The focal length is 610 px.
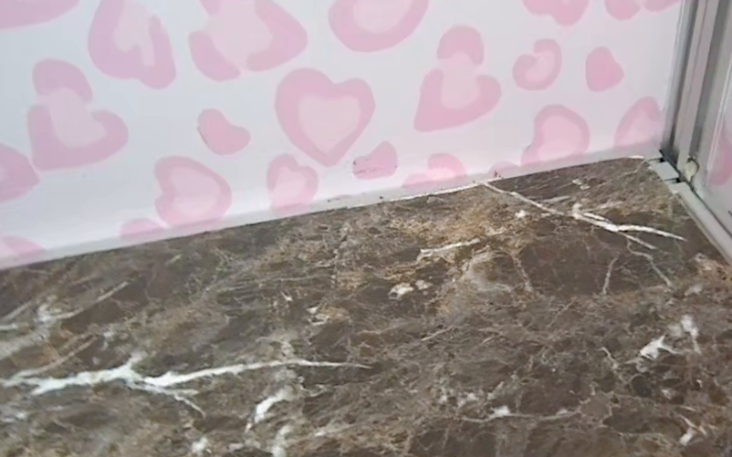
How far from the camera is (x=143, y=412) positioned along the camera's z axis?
14.15 inches

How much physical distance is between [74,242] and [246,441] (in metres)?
0.265

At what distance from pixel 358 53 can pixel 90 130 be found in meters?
0.199

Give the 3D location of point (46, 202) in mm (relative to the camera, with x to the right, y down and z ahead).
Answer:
(-236, -17, 508)

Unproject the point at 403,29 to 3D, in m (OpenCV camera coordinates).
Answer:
(0.031, -0.134, 0.452)

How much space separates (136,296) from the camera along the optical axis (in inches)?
17.28

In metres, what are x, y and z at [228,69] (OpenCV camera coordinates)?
(-0.093, -0.104, 0.461)

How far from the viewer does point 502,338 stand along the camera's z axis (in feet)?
1.160

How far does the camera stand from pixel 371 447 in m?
0.314

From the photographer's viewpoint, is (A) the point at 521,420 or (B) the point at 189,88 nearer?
(A) the point at 521,420

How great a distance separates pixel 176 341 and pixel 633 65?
38.8cm

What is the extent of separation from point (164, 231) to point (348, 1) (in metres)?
0.218

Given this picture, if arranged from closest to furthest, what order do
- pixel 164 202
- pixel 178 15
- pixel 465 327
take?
pixel 465 327 < pixel 178 15 < pixel 164 202

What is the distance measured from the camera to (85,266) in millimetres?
475

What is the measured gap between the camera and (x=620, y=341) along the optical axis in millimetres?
336

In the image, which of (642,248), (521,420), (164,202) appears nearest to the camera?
(521,420)

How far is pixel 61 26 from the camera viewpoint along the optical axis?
1.446 ft

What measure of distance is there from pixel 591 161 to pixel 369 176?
0.183 m

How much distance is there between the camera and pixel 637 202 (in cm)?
42.6

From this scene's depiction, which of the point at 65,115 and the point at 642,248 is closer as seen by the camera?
the point at 642,248

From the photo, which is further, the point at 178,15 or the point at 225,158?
the point at 225,158

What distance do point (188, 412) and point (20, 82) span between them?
0.826ft

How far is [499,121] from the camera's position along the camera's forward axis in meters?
0.495
